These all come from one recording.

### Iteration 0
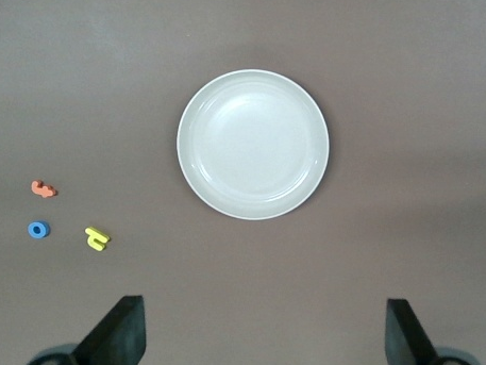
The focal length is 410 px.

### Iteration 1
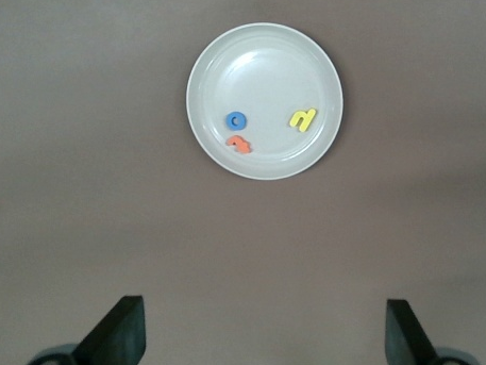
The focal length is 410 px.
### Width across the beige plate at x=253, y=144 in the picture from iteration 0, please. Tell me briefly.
About 7.9 in, judging by the image.

